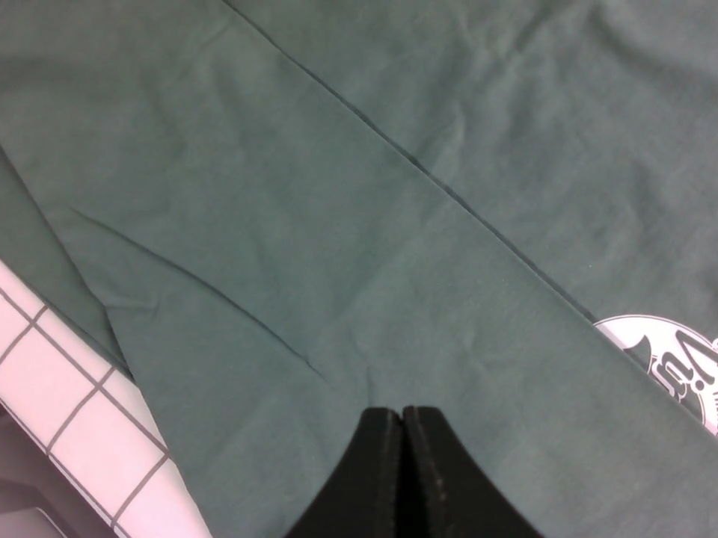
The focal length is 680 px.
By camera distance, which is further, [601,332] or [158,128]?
[158,128]

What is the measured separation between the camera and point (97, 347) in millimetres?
348

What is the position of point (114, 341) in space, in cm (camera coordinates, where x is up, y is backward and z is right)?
(-3.7, -34.5, -12.3)

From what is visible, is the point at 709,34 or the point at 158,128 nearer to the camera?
the point at 709,34

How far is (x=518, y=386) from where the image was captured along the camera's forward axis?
29.8 cm

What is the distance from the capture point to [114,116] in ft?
1.222

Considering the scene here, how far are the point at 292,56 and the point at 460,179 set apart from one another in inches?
4.44

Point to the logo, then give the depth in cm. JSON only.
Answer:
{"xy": [691, 373], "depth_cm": 28.5}

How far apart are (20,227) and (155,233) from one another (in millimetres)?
80

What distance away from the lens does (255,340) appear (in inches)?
12.93

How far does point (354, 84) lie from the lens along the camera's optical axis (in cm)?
34.6

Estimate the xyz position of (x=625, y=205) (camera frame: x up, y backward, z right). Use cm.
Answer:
(2.9, -30.6, 12.1)

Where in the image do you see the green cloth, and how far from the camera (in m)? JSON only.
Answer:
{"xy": [334, 225], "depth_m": 0.332}

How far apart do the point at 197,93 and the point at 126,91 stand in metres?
0.041

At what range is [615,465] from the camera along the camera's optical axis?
28.3cm

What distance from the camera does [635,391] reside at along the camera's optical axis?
11.34 inches

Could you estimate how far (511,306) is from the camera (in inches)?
12.05

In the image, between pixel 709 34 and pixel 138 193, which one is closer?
pixel 709 34

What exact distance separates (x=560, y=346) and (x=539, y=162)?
8.7cm
